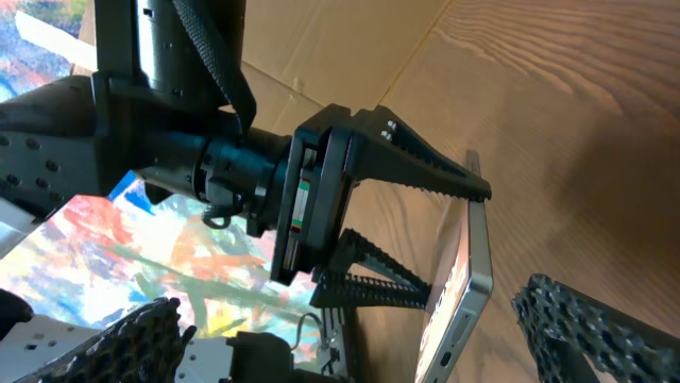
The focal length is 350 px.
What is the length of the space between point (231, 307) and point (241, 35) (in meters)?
1.110

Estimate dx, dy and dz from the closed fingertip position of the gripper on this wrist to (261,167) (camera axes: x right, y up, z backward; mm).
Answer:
(-40, 47, -91)

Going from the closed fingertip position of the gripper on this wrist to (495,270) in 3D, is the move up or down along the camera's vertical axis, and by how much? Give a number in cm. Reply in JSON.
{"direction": "down", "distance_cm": 4.2}

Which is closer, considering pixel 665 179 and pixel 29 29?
pixel 665 179

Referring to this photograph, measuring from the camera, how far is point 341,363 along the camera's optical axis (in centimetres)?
43.6

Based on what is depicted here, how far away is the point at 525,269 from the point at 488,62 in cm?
31.1

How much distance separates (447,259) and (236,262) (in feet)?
3.103

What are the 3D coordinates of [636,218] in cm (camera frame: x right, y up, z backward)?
(21.3, -2.1, -24.2)

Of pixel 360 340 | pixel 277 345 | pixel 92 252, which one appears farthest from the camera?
pixel 92 252

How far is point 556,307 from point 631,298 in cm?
20.9

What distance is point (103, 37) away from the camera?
6.67 inches

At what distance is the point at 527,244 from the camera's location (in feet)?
1.013

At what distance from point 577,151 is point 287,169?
0.274m

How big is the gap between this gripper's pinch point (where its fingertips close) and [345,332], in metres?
0.410

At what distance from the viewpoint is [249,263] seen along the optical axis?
1050mm

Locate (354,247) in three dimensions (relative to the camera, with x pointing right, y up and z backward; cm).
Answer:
(1.2, -4.0, -23.9)

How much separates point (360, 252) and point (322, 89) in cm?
59.3

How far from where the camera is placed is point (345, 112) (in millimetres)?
202

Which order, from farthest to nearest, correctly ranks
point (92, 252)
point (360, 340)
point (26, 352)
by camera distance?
point (92, 252)
point (360, 340)
point (26, 352)

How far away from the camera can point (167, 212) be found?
0.938m

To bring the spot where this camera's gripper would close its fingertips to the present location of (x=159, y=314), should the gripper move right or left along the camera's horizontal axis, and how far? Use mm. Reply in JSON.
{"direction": "left", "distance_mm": 45}

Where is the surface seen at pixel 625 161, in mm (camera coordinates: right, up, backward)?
(224, 22, -264)

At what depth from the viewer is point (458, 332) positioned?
0.411 ft

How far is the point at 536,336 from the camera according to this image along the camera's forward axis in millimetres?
88

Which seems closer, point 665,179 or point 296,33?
point 665,179

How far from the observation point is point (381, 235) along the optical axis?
537 mm
